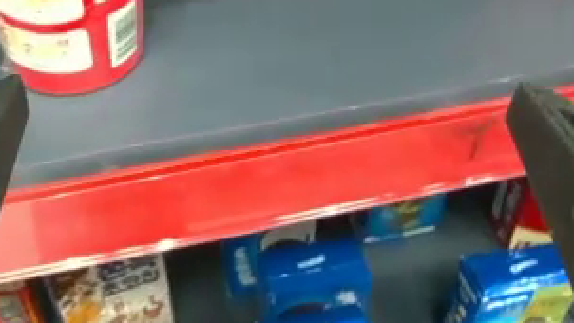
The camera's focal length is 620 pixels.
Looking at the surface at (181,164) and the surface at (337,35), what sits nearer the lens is the surface at (181,164).
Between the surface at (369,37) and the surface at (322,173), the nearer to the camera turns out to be the surface at (322,173).
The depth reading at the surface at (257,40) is 339mm.
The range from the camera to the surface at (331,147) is 289mm.
